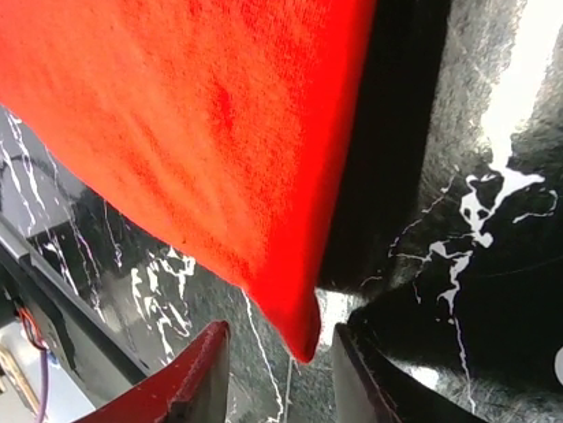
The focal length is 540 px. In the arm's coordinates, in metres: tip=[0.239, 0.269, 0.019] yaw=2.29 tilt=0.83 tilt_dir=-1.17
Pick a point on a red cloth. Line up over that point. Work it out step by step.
Red cloth: at (182, 63)
Spot straight below the gripper: (281, 334)
Offset right in the picture ≈ -0.028 m
Offset up in the picture ≈ 0.068 m
Picture right, in the arm's axes = (cos(yaw), sin(yaw)) = (cos(2.29), sin(2.29)) = (-0.659, 0.752)
Picture up, in the arm's axes = (-sin(yaw), cos(yaw)) = (-0.752, -0.659)
Move = offset right * picture right + offset up * picture up = -0.028 * (-0.659, 0.752) + 0.068 * (-0.752, -0.659) = (-0.033, -0.066) m
New position = tip + move = (0.239, 0.269) + (-0.033, -0.066) = (0.206, 0.203) m
Length of the move = sqrt((-0.033)^2 + (-0.066)^2) = 0.074 m
Lined up to begin with (within 0.02 m)? 0.074 >= 0.02, so no
